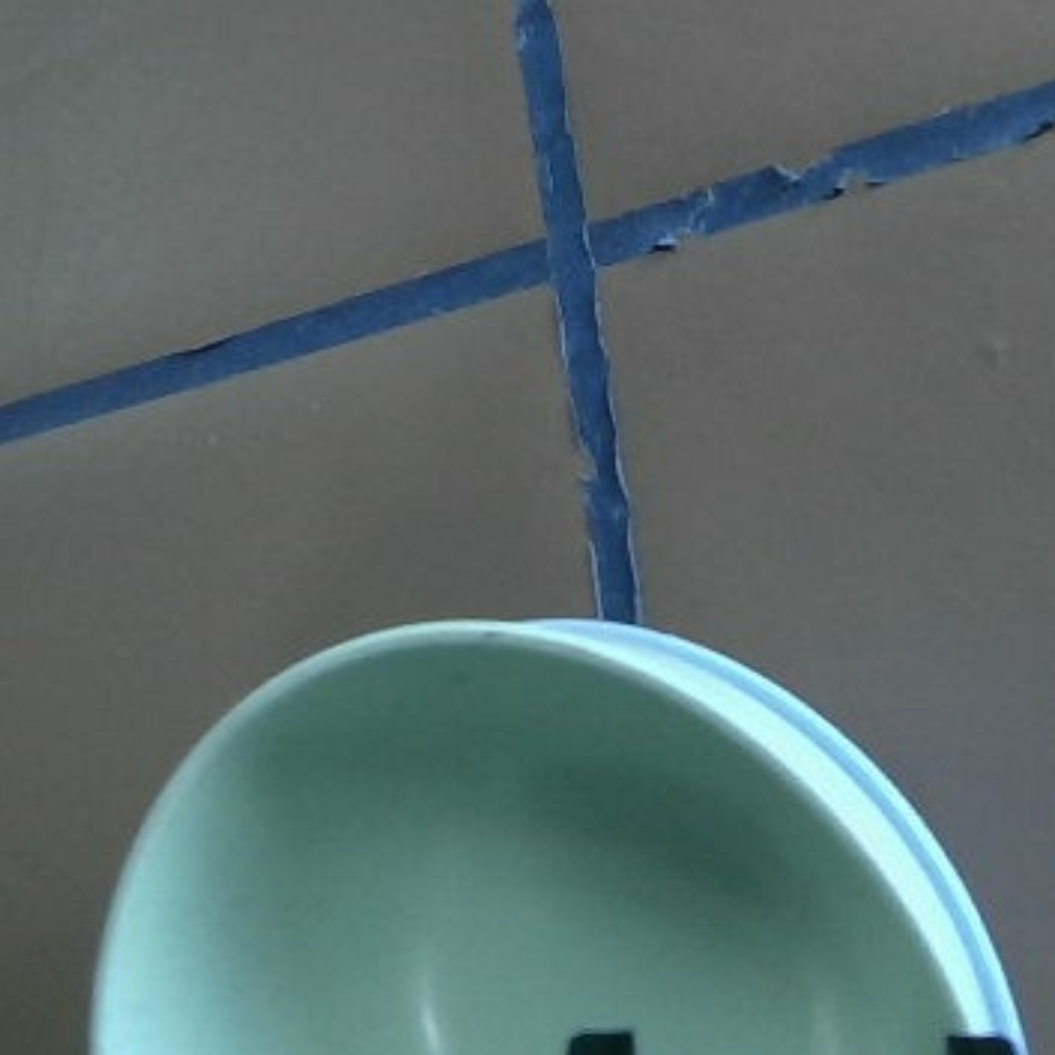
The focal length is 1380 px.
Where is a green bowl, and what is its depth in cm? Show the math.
Location: (470, 844)
Edge pixels: (132, 856), (868, 856)
Size in pixels = 868 - 132 = 736 px
Real size: about 12.5 cm
Depth = focal length * real size / size in pixels = 1380 * 12.5 / 736 = 23.4 cm
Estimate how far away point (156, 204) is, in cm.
34.0
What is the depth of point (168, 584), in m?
0.321
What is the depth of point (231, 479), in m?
0.319
